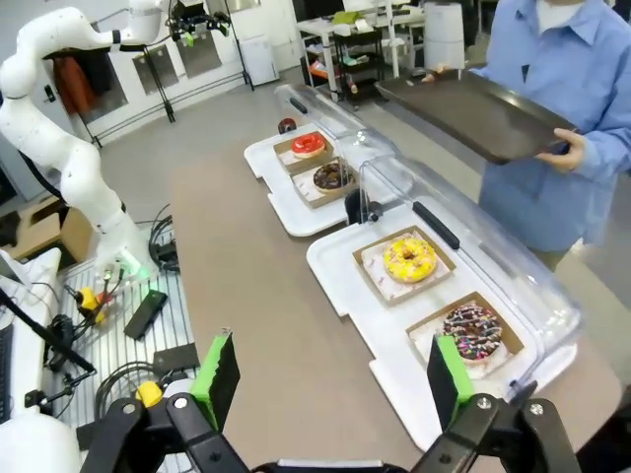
Prompt: Compared with the spot now at the image centre, does the shallow brown cardboard tray at pixel column 412, row 229 slip out of the picture earlier or later when the camera turns right? Format: JSON
Response: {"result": "later"}

Prompt: Consider two statements: the red donut at pixel column 310, row 145 is to the right of the yellow sprinkled donut at pixel column 410, row 256, and the red donut at pixel column 310, row 145 is to the left of the yellow sprinkled donut at pixel column 410, row 256. Which statement fails, the second claim or the first claim? Format: JSON
Response: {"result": "the first claim"}

Prompt: If the photo were rotated 180 degrees, which side of the red donut at pixel column 310, row 145 would the yellow sprinkled donut at pixel column 410, row 256 be on, left or right? Format: JSON
Response: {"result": "left"}

Prompt: Hit the shallow brown cardboard tray at pixel column 412, row 229 sideways toward the farthest side edge of the frame. Which way is that, left or right? Format: JSON
Response: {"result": "left"}

